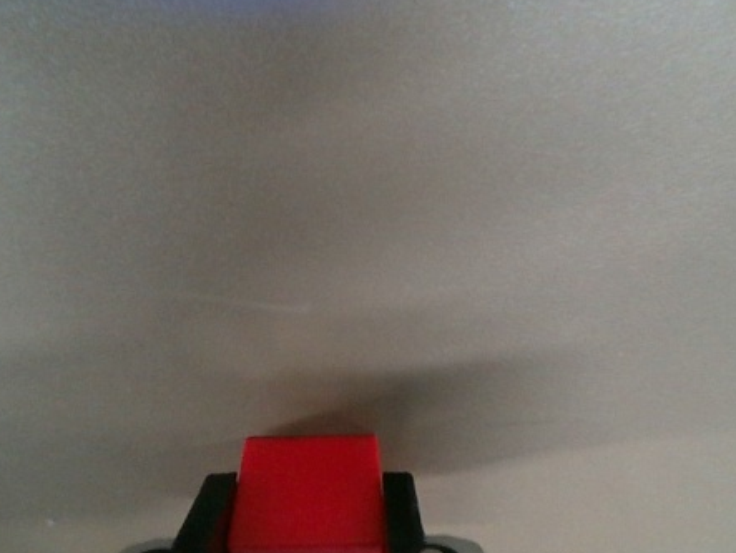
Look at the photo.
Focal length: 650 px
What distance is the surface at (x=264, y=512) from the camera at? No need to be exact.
Around 15 centimetres.
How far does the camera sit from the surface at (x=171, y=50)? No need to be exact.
Around 12 centimetres.
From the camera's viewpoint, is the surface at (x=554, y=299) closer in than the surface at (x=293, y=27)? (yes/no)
No.
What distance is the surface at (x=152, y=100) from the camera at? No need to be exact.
Around 13 centimetres.
